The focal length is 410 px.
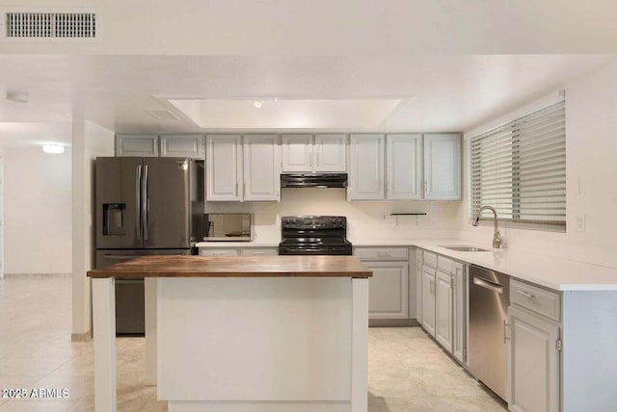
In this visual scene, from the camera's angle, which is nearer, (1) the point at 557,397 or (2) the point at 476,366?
(1) the point at 557,397

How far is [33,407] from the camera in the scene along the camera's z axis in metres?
2.68

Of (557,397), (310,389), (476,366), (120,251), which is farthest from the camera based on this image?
(120,251)

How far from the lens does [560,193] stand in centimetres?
292

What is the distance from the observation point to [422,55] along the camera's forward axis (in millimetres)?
2326

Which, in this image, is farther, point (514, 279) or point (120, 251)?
point (120, 251)

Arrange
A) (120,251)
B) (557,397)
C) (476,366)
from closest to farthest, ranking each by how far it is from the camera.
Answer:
1. (557,397)
2. (476,366)
3. (120,251)

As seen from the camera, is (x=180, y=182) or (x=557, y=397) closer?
(x=557, y=397)

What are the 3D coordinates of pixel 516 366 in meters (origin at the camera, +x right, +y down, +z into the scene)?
(1.23, 0.95, 2.41)

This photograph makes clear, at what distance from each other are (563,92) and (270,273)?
2356 millimetres

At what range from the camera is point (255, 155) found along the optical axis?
461cm

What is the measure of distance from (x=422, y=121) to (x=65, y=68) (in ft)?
10.1

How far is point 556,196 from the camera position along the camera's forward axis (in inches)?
116

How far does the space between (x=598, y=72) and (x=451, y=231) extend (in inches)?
107

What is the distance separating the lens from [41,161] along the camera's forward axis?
7535 millimetres

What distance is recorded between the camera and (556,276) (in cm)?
214

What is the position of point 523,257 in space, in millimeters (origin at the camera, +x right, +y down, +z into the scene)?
(1602, 385, 3035)

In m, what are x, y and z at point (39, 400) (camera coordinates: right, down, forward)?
(-1.84, 1.34, 2.78)

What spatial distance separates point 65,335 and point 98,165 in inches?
70.6

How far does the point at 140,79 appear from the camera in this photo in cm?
273

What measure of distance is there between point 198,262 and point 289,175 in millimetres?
2168

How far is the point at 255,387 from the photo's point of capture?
2471 mm

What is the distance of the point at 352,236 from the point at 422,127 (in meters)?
1.52
